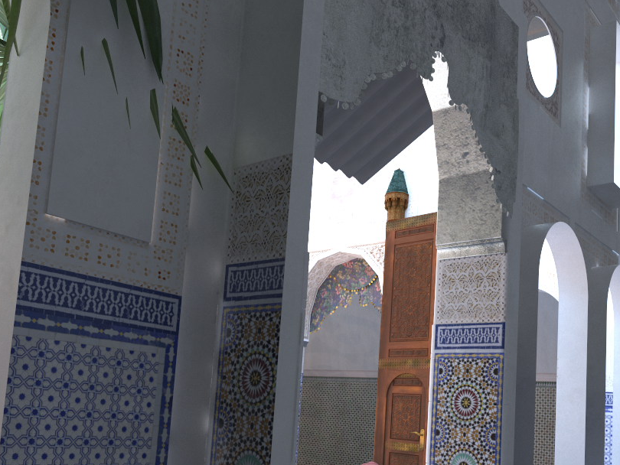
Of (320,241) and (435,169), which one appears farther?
(320,241)

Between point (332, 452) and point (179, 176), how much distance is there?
7164 mm

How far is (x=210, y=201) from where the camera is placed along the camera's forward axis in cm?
174

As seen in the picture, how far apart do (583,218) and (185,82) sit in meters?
2.88

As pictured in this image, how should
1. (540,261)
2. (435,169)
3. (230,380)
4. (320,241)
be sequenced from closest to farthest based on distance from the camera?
(230,380)
(540,261)
(435,169)
(320,241)

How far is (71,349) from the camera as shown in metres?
1.37

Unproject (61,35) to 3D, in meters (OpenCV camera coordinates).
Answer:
(-0.52, -0.40, 1.47)

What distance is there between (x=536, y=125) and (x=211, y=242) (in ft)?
7.47

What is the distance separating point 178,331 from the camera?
1.59 meters

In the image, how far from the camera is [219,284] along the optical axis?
1726 mm

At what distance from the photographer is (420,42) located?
2.05m

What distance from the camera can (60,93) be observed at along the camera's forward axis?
1.44 metres

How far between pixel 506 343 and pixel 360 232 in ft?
11.5

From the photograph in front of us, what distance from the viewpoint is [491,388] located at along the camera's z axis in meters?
2.31

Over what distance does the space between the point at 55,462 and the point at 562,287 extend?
2.88 m

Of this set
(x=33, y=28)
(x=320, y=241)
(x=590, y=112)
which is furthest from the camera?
(x=320, y=241)

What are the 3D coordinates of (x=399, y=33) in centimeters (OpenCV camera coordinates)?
(25, -54, 196)

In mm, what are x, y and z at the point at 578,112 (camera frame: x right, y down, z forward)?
(1515, -664, 3957)

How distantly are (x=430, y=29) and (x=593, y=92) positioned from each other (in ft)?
7.94

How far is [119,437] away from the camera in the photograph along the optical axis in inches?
55.9

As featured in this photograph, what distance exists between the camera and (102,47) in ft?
5.03

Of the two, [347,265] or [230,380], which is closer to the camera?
[230,380]

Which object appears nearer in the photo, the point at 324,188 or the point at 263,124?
the point at 263,124
